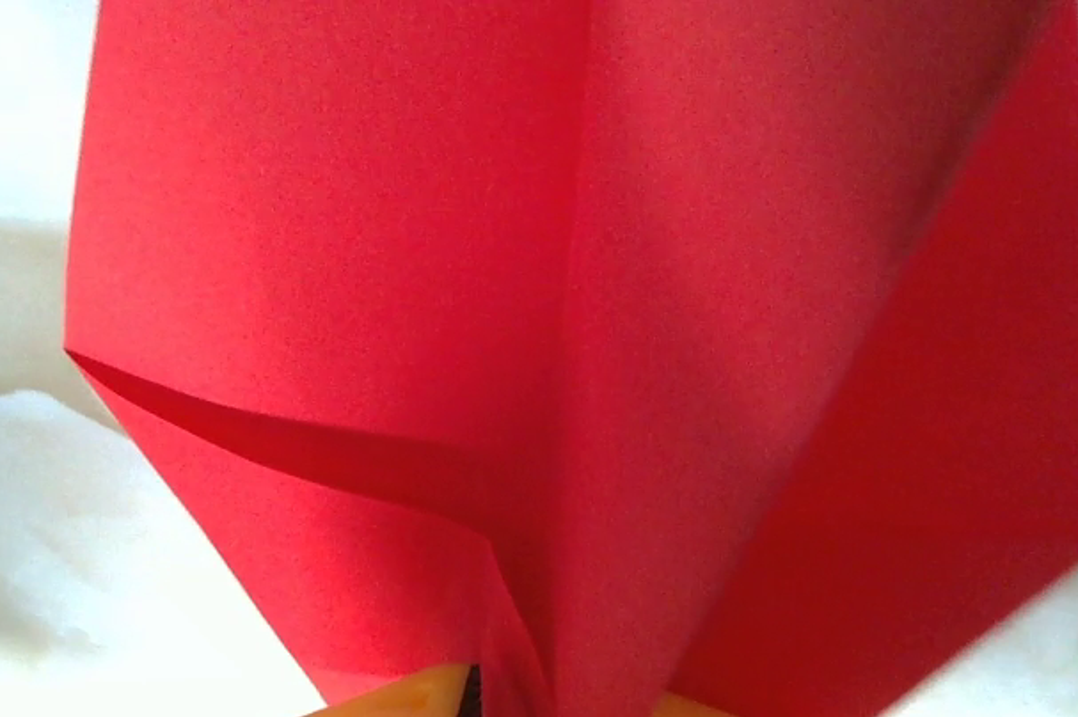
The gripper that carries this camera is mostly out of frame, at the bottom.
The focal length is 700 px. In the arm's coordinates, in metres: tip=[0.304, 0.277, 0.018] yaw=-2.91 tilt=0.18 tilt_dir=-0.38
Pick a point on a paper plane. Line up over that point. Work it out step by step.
Paper plane: pixel (476, 267)
Going straight down, the gripper lands at: (517, 694)
Offset right in the picture: about -0.005 m
Offset up in the picture: about 0.056 m
Picture right, in the arm's axes = (cos(yaw), sin(yaw)) = (cos(-2.91), sin(-2.91)) = (-0.973, -0.230)
Picture up, in the arm's axes = (-sin(yaw), cos(yaw)) = (0.230, -0.973)
Move = offset right * picture right + offset up * picture up = -0.005 * (-0.973, -0.230) + 0.056 * (0.230, -0.973) = (0.018, -0.053) m
Target = tip + move = (0.304, 0.277) + (0.018, -0.053) = (0.322, 0.224) m
Distance to move = sqrt(0.018^2 + (-0.053)^2) = 0.056 m
Lined up before the move (within 0.02 m)? 0.056 >= 0.02, so no
